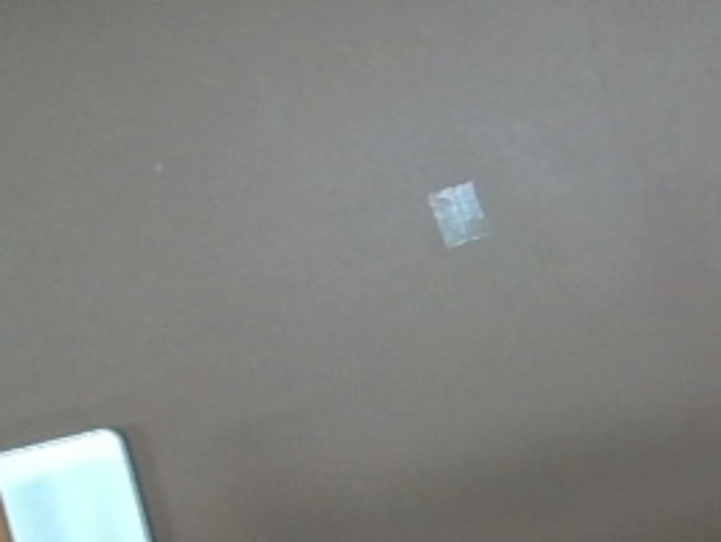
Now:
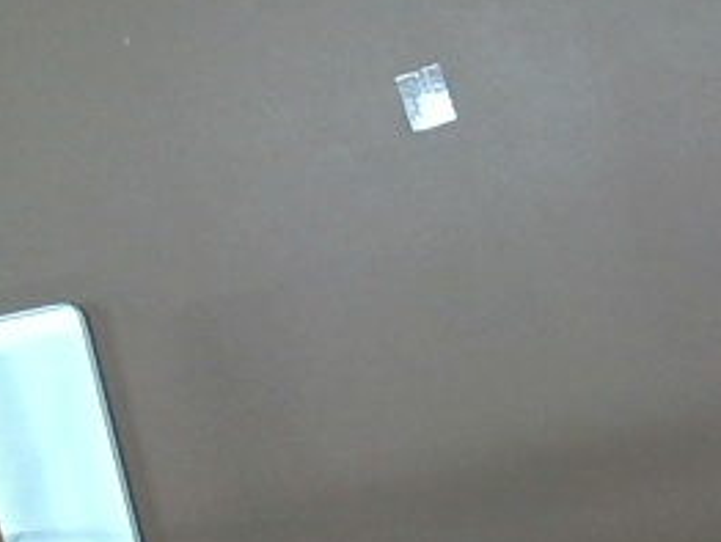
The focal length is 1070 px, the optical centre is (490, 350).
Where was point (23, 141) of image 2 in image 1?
[59, 269]
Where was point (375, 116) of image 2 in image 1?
[409, 234]
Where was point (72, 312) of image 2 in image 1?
[112, 437]
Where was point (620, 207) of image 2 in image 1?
[655, 316]
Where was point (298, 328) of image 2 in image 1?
[338, 446]
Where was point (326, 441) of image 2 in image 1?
out of view
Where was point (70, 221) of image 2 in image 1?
[107, 346]
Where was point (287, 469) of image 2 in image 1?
out of view
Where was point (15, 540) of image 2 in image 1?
out of view
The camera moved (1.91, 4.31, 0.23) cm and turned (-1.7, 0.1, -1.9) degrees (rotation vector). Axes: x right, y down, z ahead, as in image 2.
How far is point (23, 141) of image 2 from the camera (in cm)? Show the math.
Same point in image 1: (59, 269)
Lens distortion: small
Corrected for the turn = (59, 269) rotated by (1.7, -0.1, 1.9) degrees = (59, 223)
Shift in y = 223 - 141 = 82 px
Pixels from centre = 223 - 350 = -127 px
Depth = (focal length × move down - pixels from centre × move ahead) / shift = (1070 × 4.31 - (-127) × 0.23) / 82 = (4611.7 - (-29.21)) / 82 = 4640.91 / 82 = 56.6 cm
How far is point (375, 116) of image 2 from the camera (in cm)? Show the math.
Same point in image 1: (409, 234)
Lens distortion: small
Corrected for the turn = (409, 234) rotated by (1.7, -0.1, 1.9) degrees = (411, 199)
Shift in y = 199 - 116 = 83 px
Pixels from centre = 199 - 350 = -151 px
Depth = (focal length × move down - pixels from centre × move ahead) / shift = (1070 × 4.31 - (-151) × 0.23) / 83 = (4611.7 - (-34.73)) / 83 = 4646.43 / 83 = 56.0 cm
